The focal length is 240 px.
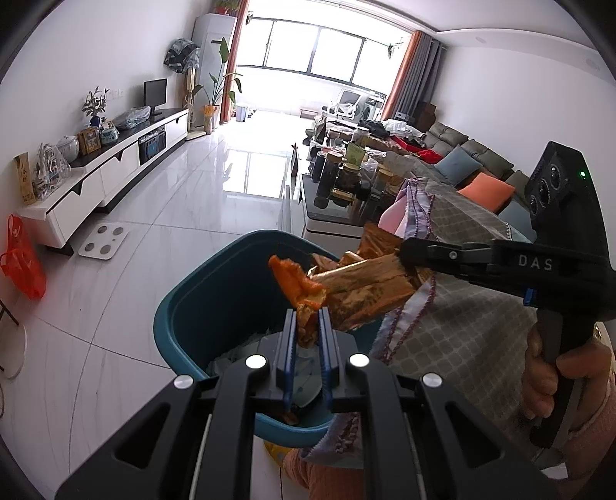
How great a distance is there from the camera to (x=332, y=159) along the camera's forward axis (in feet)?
3.294

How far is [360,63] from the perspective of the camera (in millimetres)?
3405

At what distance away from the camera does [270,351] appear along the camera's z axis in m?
0.087

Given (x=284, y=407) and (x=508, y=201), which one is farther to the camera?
(x=508, y=201)

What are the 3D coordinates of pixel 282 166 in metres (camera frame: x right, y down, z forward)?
(-0.259, -0.840, 2.115)

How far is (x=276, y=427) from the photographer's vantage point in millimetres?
129

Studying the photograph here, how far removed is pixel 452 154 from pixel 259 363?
8.049ft

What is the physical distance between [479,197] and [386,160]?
1048mm

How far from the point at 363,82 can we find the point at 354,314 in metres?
5.027

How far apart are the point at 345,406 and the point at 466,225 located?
272 mm

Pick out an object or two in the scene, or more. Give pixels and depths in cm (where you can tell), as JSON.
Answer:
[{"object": "crowded coffee table", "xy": [314, 215], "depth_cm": 85.5}, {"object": "teal trash bin", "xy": [200, 307], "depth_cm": 24.8}, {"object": "gold foil wrapper", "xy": [362, 285], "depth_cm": 14.3}, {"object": "white scale", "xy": [104, 242]}, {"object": "TV cabinet", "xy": [96, 181]}, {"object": "orange plastic bag", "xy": [22, 261]}]

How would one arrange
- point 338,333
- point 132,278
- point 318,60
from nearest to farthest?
1. point 338,333
2. point 132,278
3. point 318,60

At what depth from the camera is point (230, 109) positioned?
9.294 feet

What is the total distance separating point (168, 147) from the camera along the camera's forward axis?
1817 mm

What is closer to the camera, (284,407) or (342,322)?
(284,407)

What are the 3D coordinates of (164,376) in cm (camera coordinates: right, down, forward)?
(-49.9, 41.7, 62.9)

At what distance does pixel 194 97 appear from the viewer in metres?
2.165

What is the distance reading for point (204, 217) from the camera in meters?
1.316
